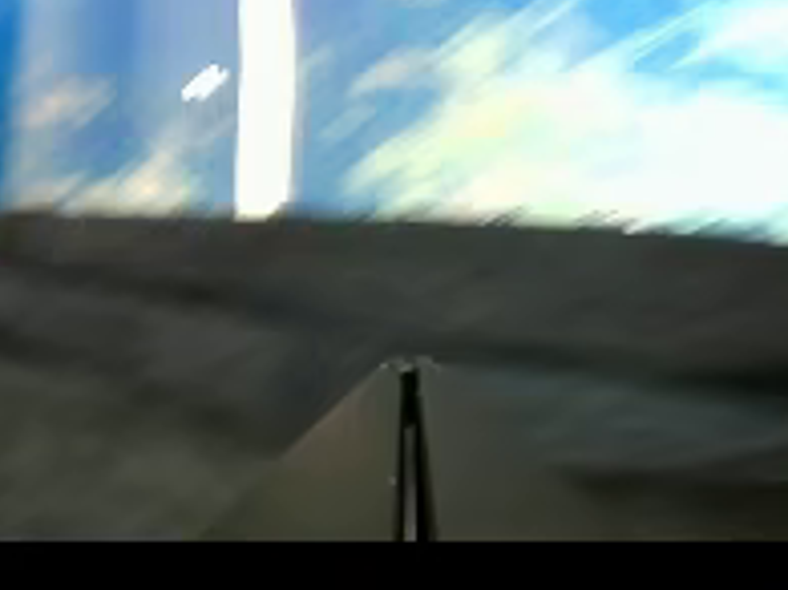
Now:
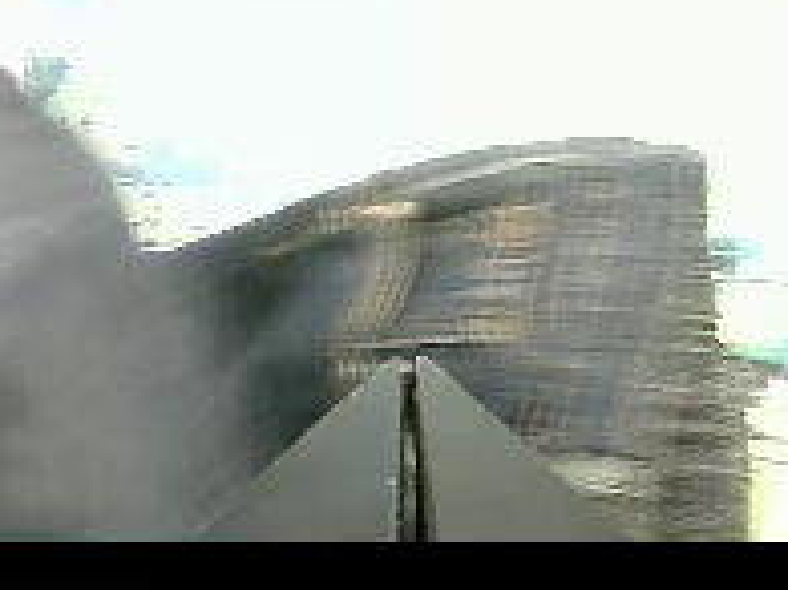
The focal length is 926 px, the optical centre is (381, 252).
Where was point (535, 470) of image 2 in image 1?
on the gripper
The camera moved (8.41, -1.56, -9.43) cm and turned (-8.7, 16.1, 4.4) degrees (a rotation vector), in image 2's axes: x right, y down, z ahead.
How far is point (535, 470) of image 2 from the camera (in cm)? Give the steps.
Match in image 1: it moves with the camera, so can't triangulate
Estimated depth: about 11.7 cm
